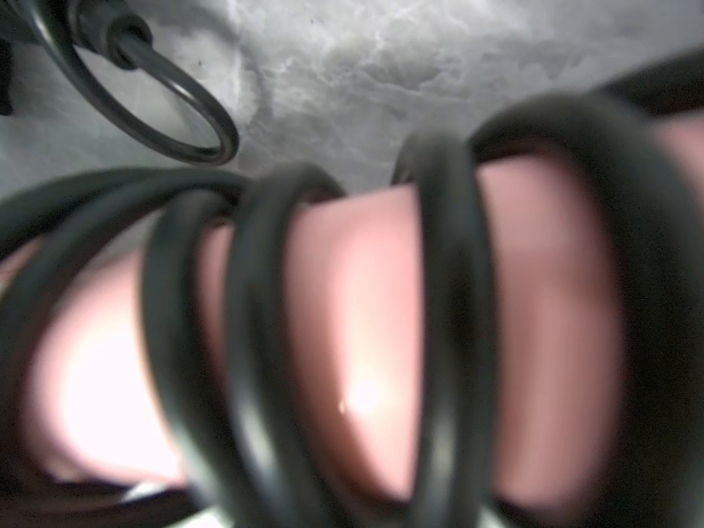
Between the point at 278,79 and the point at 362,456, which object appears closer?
the point at 362,456

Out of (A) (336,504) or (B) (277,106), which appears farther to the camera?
(B) (277,106)

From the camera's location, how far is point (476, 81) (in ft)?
0.233

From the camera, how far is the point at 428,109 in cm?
7.4

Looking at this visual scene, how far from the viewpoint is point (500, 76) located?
2.74 inches

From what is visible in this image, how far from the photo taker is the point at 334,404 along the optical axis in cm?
4.0

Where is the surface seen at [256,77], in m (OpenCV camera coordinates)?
(-0.027, -0.049, 0.081)

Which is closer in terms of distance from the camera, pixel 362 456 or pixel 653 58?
pixel 362 456

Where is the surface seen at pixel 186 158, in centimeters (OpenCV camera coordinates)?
(-4.7, -2.8, 8.3)

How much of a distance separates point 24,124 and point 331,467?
0.484 feet

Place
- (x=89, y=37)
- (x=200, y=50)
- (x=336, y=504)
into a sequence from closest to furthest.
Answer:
(x=336, y=504)
(x=89, y=37)
(x=200, y=50)

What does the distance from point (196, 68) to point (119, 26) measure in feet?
0.077

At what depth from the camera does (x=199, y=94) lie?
0.069 m

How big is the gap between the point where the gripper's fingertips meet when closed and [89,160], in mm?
121

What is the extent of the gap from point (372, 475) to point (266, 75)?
0.089 meters

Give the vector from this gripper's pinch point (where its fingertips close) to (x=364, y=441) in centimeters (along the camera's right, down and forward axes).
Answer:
(0.3, -2.7, -5.7)

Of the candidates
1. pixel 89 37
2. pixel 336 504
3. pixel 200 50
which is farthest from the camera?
pixel 200 50

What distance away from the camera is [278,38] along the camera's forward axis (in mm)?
78

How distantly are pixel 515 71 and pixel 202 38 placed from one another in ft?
0.274

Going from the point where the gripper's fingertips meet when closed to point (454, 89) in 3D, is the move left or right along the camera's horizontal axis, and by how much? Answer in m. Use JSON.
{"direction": "right", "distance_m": 0.026}

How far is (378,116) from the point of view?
77 mm

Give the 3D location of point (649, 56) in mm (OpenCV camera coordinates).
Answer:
(63, -41, 63)

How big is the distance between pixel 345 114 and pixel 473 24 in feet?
0.114

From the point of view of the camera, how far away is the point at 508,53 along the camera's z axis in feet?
0.224

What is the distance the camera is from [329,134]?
81 millimetres

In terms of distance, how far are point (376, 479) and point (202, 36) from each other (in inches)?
4.19
